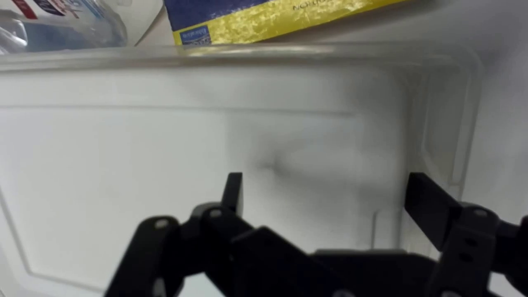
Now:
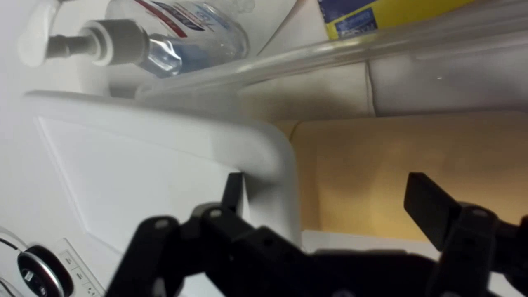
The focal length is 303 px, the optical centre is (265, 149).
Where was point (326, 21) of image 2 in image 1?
[173, 29]
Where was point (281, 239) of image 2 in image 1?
on the gripper
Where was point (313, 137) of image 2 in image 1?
hidden
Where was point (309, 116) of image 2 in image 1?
hidden
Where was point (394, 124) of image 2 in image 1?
hidden
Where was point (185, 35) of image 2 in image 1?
[35, 17]
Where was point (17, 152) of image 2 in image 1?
out of view
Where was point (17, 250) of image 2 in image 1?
out of view
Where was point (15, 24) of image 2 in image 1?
out of view
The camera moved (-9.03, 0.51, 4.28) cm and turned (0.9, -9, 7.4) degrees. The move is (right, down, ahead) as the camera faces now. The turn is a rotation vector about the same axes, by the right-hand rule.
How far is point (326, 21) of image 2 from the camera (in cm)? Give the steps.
Same point in image 1: (173, 29)
Lens distortion: small
With the camera's turn undone = (173, 29) rotated by (-0.9, 9, -7.4) degrees = (210, 48)
Disparity in x = 210 - 326 = -116 px
Pixels from centre = 210 - 265 = -55 px
Depth = (focal length * move right - pixels from centre * move ahead) / disparity = (303 * (-9.03) - (-55) * 4.28) / (-116) = (-2736.09 - (-235.4)) / (-116) = -2500.69 / (-116) = 21.6 cm
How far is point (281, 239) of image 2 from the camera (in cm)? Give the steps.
Same point in image 1: it moves with the camera, so can't triangulate
Depth: about 9.3 cm
